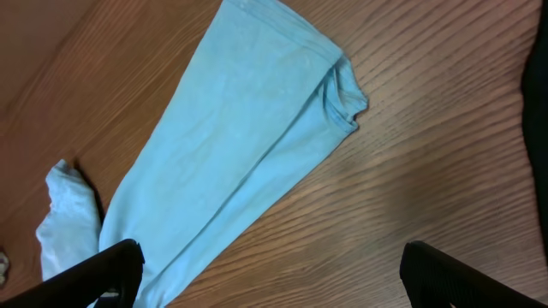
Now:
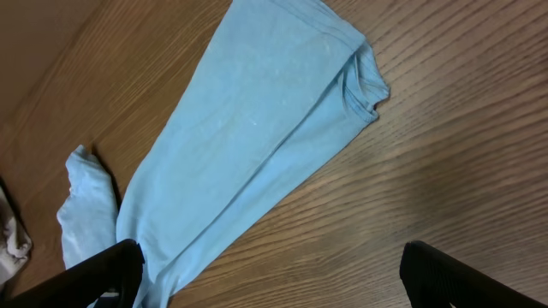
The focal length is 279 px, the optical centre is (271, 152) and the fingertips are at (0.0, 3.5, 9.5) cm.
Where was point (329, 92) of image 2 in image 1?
[311, 104]
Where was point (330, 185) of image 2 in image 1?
[313, 194]
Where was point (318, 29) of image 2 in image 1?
[298, 43]
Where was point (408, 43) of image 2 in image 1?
[384, 56]
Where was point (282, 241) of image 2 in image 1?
[268, 252]
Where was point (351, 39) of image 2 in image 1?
[329, 53]
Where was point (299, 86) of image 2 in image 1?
[280, 99]
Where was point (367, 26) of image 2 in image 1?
[345, 40]
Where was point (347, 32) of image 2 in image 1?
[325, 46]
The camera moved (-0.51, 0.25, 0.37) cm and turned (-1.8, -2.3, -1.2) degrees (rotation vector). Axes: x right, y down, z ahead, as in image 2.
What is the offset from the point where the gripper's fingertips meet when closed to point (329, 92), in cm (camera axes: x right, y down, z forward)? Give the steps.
Match in image 1: (311, 104)
Lens distortion: small
Without the rotation = (311, 104) rotated by (1.8, 2.3, 1.2) degrees = (324, 96)
Disparity in x = 324 - 329 = -5 px, too small to triangulate
Depth ≈ 27.4 cm
Right of the camera = (x - centre x) × depth / focal length = (329 - 271) × 27.4 / 279 = 5.7 cm
Down from the camera = (y - centre y) × depth / focal length = (92 - 152) × 27.4 / 279 = -5.9 cm
Offset = (right, down, depth) - fingertips = (5.7, -5.9, 27.4) - (0.0, 3.5, 9.5) = (5.7, -9.4, 17.9) cm
Between the fingers? no
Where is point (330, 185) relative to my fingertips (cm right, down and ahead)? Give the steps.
Match in image 1: (313, 194)
Lens distortion: small
Without the rotation = (313, 194) rotated by (1.8, 2.3, 1.2) degrees = (324, 186)
Disparity in x = 324 - 330 = -6 px, too small to triangulate
Depth ≈ 28.7 cm
Right of the camera = (x - centre x) × depth / focal length = (330 - 271) × 28.7 / 279 = 6.1 cm
Down from the camera = (y - centre y) × depth / focal length = (185 - 152) × 28.7 / 279 = 3.4 cm
Offset = (right, down, depth) - fingertips = (6.1, 3.4, 28.7) - (0.0, 3.5, 9.5) = (6.1, -0.1, 19.2) cm
Between the fingers? no
